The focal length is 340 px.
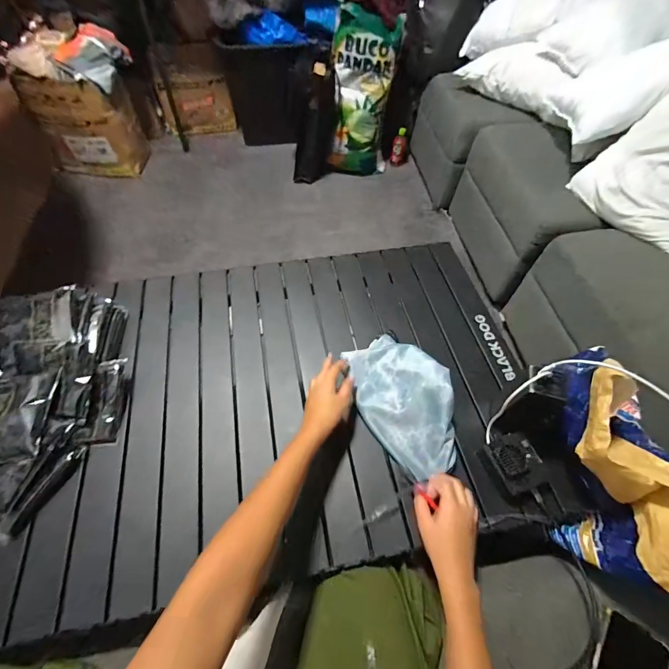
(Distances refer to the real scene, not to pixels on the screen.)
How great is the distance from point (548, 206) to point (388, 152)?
87.9 centimetres

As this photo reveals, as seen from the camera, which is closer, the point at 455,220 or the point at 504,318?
the point at 504,318

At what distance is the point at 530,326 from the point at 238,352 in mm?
908

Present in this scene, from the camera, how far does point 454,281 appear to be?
747 mm

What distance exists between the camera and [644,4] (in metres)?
1.097

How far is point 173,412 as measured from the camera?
1.817 ft

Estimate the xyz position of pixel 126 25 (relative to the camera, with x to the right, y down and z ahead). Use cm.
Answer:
(-97.9, -144.6, 163.7)

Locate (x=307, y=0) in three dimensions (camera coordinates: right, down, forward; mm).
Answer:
(-113, -1379, 1458)

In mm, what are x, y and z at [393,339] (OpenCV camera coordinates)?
(110, 12, 630)

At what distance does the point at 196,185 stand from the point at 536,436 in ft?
6.135

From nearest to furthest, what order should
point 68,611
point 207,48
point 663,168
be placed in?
point 68,611 → point 663,168 → point 207,48

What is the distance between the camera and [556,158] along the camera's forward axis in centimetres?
111.6

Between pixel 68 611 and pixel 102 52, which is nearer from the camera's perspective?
pixel 68 611

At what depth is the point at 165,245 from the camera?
56.87 inches

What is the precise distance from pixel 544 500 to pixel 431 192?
1.389m

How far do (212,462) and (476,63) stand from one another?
1.607m

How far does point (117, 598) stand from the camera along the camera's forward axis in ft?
1.393

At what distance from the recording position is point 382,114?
156.0 centimetres

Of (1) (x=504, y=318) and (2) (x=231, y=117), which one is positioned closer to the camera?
(1) (x=504, y=318)

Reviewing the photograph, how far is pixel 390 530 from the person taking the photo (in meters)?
0.466

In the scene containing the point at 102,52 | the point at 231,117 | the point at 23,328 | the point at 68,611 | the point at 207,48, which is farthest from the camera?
the point at 231,117

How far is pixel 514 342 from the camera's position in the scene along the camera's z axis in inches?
46.36

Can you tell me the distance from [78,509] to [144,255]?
1.089m
